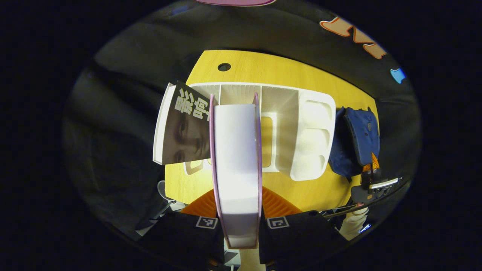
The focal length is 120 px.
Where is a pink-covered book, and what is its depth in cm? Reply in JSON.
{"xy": [236, 165], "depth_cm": 9.8}
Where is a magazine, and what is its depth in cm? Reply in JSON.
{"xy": [186, 128], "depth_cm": 21.2}
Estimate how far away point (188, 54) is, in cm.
40.7
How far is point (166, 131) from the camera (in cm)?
16.5
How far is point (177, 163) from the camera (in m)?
0.40
